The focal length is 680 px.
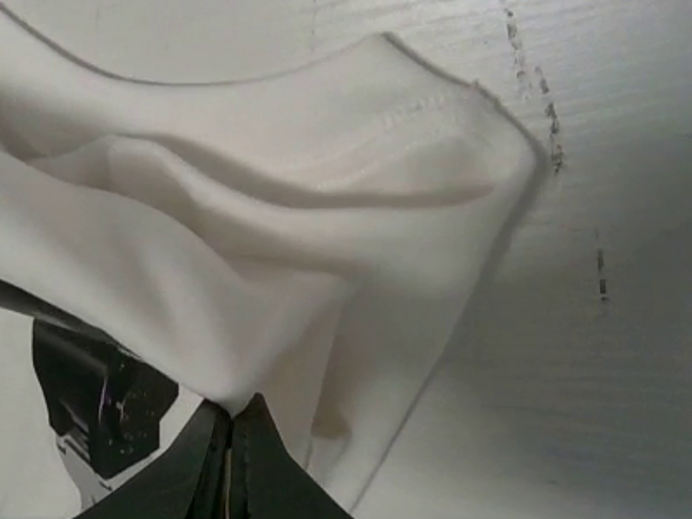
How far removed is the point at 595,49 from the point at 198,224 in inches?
4.12

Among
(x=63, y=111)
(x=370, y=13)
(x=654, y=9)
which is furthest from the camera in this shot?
(x=63, y=111)

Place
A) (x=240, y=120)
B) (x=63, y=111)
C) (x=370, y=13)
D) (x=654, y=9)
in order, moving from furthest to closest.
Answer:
(x=63, y=111) → (x=240, y=120) → (x=370, y=13) → (x=654, y=9)

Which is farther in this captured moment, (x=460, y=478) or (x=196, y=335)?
(x=460, y=478)

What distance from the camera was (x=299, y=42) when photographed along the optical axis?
6.64 inches

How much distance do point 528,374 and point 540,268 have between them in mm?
29

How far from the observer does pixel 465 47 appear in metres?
0.154

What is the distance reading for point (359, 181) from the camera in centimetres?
17.2

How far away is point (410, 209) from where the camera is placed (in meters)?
0.168

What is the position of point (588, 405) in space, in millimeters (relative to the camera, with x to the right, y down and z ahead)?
(60, 37, 174)

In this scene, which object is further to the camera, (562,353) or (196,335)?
(562,353)

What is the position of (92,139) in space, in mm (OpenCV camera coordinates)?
(-76, -36, 200)

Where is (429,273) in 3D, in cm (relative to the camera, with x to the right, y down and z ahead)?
(2.0, 0.4, 17.3)

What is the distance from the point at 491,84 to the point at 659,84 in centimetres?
3.2

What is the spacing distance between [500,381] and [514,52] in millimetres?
81

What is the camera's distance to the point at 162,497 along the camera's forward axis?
0.270ft

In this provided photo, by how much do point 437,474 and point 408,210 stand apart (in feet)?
0.275

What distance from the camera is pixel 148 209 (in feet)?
0.574

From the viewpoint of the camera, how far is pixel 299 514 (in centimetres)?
7.8

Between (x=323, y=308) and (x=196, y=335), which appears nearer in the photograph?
(x=196, y=335)

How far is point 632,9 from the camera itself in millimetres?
140

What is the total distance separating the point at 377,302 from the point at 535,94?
0.063 m

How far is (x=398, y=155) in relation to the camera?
6.53 inches
